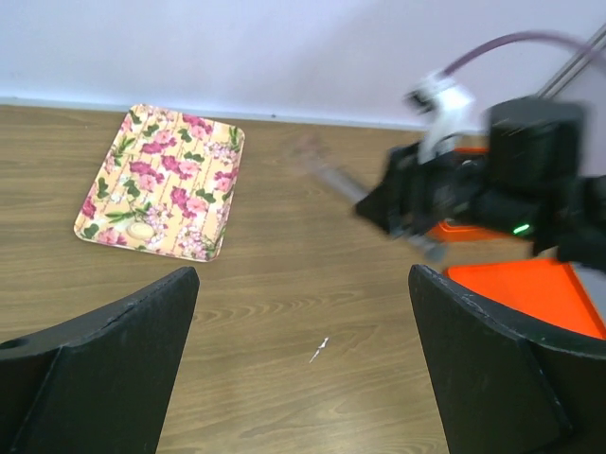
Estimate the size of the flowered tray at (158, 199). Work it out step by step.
Physical size: about 21.4 cm
Opposite edges: (100, 169), (231, 199)
Size in the image = sqrt((231 - 100)^2 + (199 - 169)^2) = 134 px
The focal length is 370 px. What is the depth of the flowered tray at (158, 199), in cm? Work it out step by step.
Distance from the camera = focal length * physical size / size in the image = 370 * 21.4 / 134 = 59.1 cm
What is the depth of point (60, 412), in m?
0.068
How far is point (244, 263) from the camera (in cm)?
58.8
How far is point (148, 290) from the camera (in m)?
0.113
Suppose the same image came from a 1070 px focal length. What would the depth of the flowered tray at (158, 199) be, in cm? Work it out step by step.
Distance from the camera = focal length * physical size / size in the image = 1070 * 21.4 / 134 = 170.9 cm
